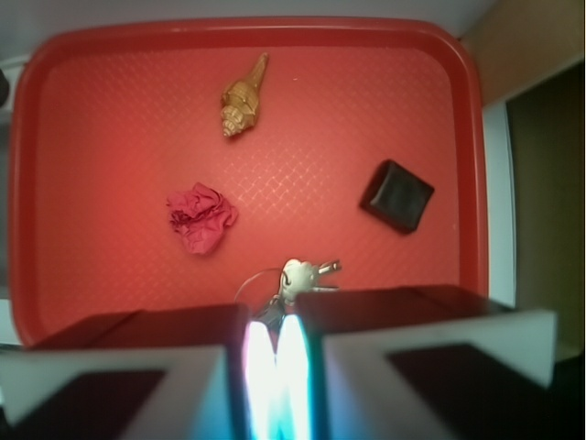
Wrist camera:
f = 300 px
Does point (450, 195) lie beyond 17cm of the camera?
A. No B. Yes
B.

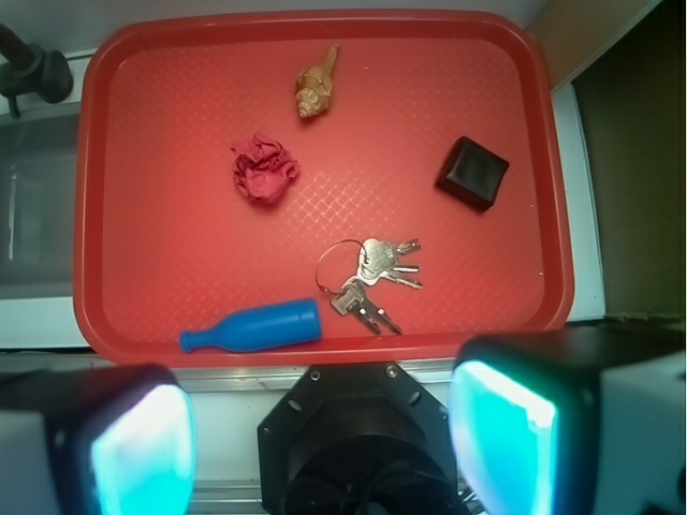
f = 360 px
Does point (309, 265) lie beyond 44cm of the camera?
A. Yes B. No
B.

